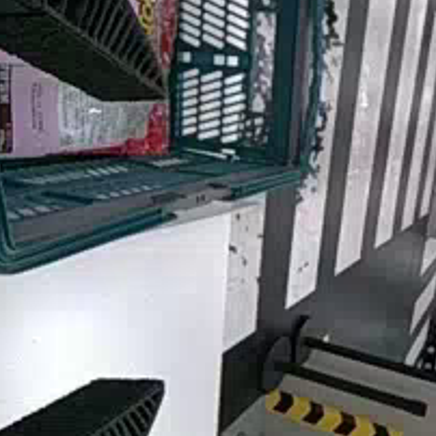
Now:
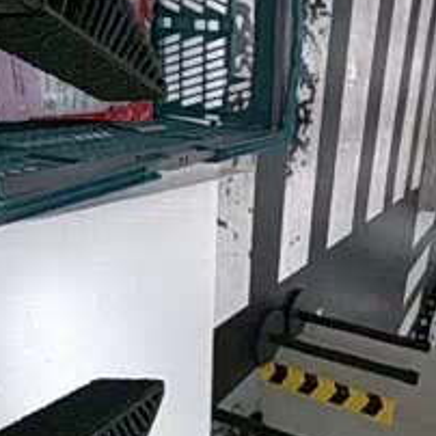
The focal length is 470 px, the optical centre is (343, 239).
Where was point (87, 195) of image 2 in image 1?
[101, 239]
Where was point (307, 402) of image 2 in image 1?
[312, 432]
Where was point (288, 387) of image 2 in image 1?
[293, 416]
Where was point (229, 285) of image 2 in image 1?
[237, 312]
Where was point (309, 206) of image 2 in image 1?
[318, 232]
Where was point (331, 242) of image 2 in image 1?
[339, 269]
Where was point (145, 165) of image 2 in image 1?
[161, 206]
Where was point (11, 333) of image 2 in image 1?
[17, 371]
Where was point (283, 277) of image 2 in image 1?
[291, 303]
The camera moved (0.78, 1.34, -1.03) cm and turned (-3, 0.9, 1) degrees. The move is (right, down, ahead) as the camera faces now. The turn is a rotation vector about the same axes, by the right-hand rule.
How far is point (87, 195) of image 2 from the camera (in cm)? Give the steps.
Same point in image 1: (101, 239)
Lens distortion: small
Without the rotation = (101, 239) rotated by (3, -0.9, -1) degrees = (91, 219)
Shift in y = 219 - 195 = 24 px
Pixels from centre = 219 - 239 = -20 px
Depth = (focal length × move down - pixels from centre × move ahead) / shift = (470 × 1.34 - (-20) × (-1.03)) / 24 = (629.8 - 20.6) / 24 = 609.2 / 24 = 25.4 cm
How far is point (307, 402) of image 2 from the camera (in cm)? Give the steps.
Same point in image 1: (312, 432)
Lens distortion: small
Without the rotation = (312, 432) rotated by (3, -0.9, -1) degrees = (308, 405)
Shift in y = 405 - 402 = 3 px, too small to triangulate
Depth by eye ≈ 268.7 cm
